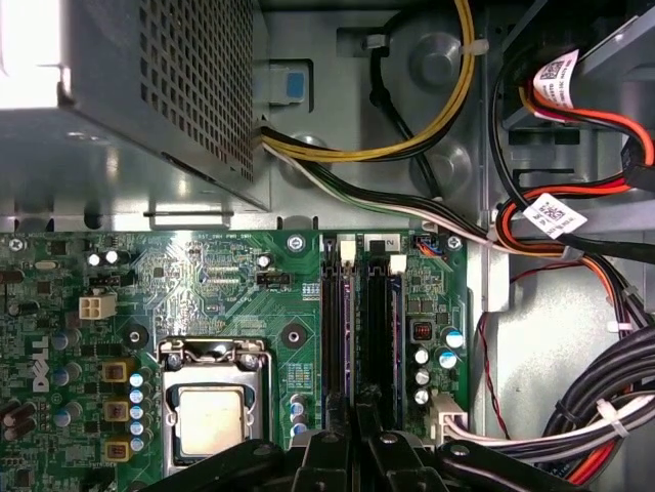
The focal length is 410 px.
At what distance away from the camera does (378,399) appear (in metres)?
0.166

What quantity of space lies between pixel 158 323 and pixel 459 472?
0.480 ft

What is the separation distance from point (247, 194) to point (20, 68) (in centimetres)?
10.1

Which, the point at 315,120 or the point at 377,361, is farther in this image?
the point at 315,120

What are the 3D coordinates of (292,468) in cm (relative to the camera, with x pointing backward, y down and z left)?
(-10.4, 5.6, 0.9)

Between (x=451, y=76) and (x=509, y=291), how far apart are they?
0.109m

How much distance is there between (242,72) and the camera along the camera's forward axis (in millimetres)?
141

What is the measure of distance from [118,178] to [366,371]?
0.119m

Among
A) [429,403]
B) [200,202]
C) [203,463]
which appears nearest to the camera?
[203,463]

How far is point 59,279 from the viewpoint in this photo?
0.624 feet

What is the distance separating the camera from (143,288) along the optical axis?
7.46 inches

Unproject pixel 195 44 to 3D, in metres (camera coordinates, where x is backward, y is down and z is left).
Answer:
(-0.093, -0.048, 0.031)

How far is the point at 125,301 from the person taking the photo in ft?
0.622

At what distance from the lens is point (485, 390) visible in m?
0.193

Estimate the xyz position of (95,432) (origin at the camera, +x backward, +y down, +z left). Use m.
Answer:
(-0.190, 0.086, 0.110)

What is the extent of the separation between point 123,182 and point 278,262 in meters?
0.092

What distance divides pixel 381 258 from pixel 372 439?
0.260ft

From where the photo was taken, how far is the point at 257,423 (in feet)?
0.603

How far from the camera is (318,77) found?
0.648 feet

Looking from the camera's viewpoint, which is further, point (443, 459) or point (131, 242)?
point (131, 242)

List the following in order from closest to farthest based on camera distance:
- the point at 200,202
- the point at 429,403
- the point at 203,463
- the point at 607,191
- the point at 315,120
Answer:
the point at 203,463 < the point at 607,191 < the point at 200,202 < the point at 429,403 < the point at 315,120

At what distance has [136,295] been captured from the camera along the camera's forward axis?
0.622 ft

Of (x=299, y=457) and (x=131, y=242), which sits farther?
(x=131, y=242)
